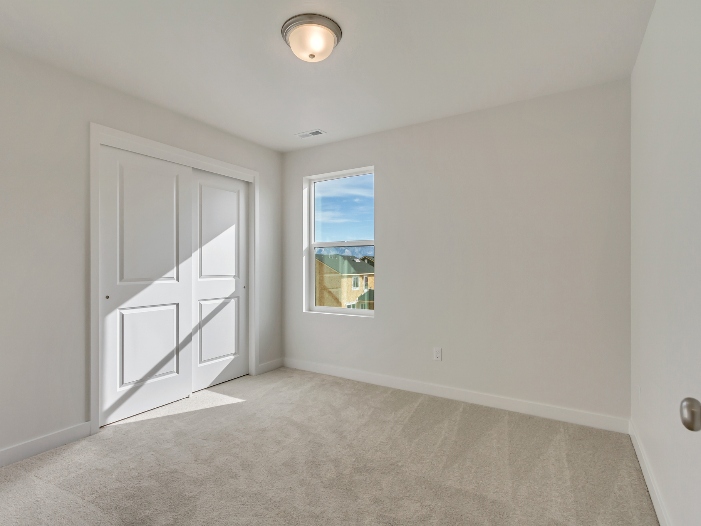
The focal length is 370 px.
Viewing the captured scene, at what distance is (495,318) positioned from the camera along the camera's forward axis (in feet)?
10.6

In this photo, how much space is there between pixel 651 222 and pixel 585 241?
82 centimetres

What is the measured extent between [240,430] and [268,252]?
213cm

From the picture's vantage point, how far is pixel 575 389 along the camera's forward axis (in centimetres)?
291

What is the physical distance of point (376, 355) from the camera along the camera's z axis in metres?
3.88

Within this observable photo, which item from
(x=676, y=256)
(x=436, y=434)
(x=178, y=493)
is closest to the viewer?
(x=676, y=256)

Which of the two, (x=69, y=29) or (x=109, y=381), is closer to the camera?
(x=69, y=29)

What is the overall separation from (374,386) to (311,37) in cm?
308

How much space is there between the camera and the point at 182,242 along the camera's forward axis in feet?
11.2

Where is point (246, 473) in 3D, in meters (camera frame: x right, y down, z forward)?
(-0.62, 1.25, 2.19)

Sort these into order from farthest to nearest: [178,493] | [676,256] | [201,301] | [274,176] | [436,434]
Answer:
1. [274,176]
2. [201,301]
3. [436,434]
4. [178,493]
5. [676,256]

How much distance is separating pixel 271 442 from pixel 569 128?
10.6 feet

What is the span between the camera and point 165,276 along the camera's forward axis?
3.28m

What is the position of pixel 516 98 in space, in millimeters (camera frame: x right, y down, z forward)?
(1368, -1355, 3096)

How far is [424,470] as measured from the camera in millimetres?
2233

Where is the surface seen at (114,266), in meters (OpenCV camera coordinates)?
(-1.86, 0.03, 2.89)

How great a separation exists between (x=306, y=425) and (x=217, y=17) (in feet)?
9.05

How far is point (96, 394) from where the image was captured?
106 inches

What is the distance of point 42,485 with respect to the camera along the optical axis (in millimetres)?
2059

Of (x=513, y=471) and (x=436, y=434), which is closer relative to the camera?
(x=513, y=471)

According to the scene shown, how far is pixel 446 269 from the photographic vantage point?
3470 millimetres

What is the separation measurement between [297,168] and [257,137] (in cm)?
64
